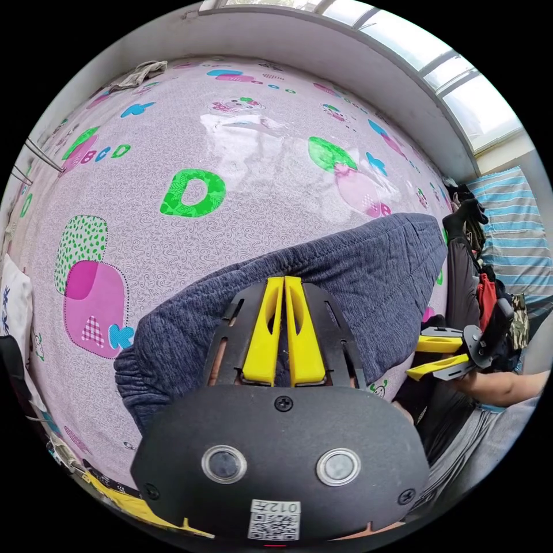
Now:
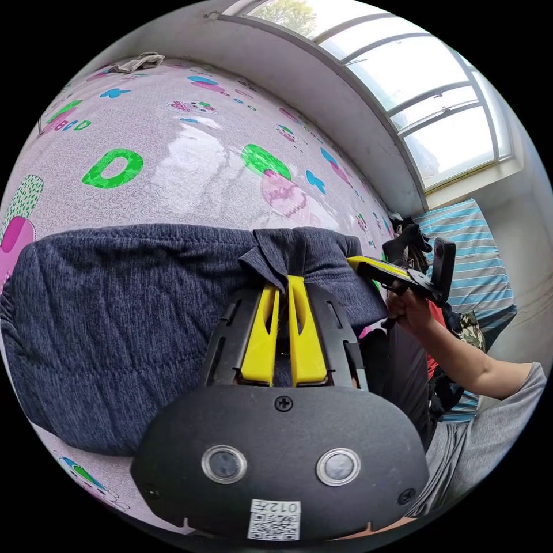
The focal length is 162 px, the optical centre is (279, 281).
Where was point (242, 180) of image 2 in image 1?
[321, 182]
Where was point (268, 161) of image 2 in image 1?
[333, 152]
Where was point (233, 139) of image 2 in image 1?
[294, 135]
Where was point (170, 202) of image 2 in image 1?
[268, 221]
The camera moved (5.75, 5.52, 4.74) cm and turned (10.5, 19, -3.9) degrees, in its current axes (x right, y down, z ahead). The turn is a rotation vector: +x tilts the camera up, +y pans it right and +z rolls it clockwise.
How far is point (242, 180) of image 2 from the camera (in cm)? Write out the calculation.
Match in image 1: (321, 182)
Lens distortion: too large to triangulate
Depth ≈ 25.5 cm
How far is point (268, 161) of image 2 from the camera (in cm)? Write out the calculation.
Match in image 1: (333, 152)
Lens distortion: too large to triangulate
Depth ≈ 32.4 cm
